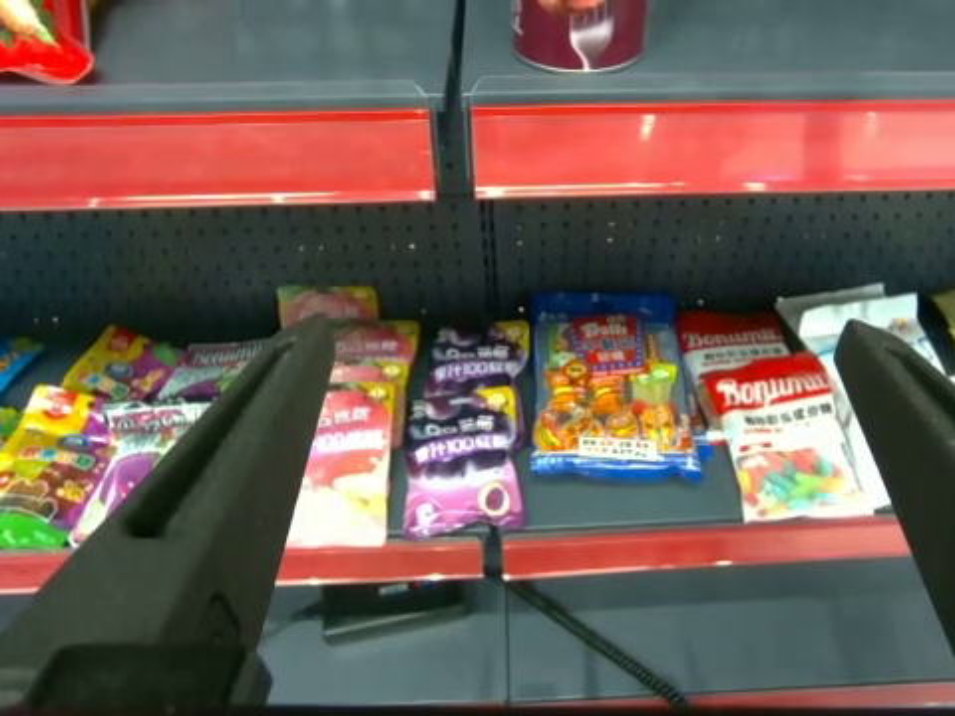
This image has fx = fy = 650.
Tell me if the blue-edged candy bag at (613, 420) is wider than 20 cm. Yes or no? No
How much is the width of the purple candy bag at (464, 480)? 9.7 cm
Next: the blue-edged candy bag at (613, 420) or the red shelf lip at (840, 146), which is closer to the camera? The red shelf lip
